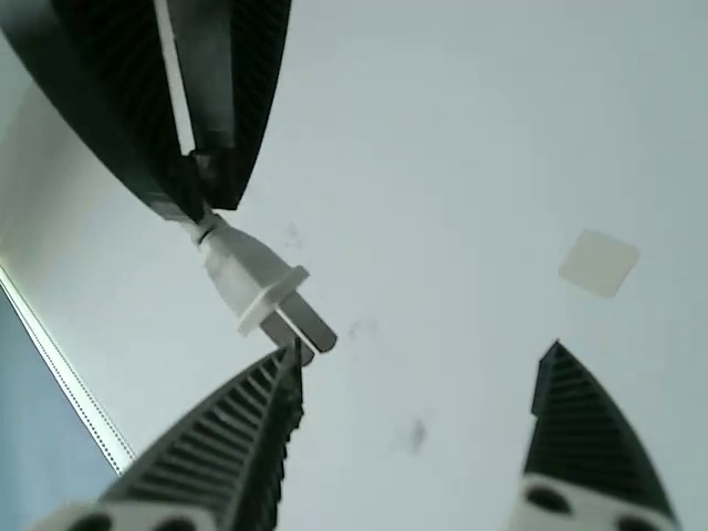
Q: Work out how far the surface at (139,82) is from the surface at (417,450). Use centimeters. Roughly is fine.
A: 49 cm.
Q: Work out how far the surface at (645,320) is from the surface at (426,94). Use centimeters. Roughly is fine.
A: 33 cm.
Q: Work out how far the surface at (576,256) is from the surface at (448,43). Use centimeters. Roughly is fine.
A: 28 cm.
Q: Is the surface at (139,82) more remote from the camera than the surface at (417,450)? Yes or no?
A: No.
